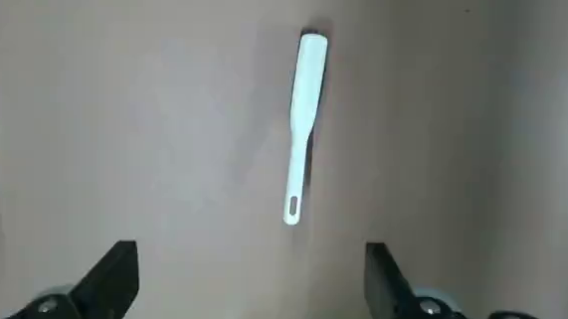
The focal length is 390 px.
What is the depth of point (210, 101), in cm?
60.7
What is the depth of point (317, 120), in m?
0.613
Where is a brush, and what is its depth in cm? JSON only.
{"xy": [313, 44], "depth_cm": 53.9}
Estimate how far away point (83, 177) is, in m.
0.631
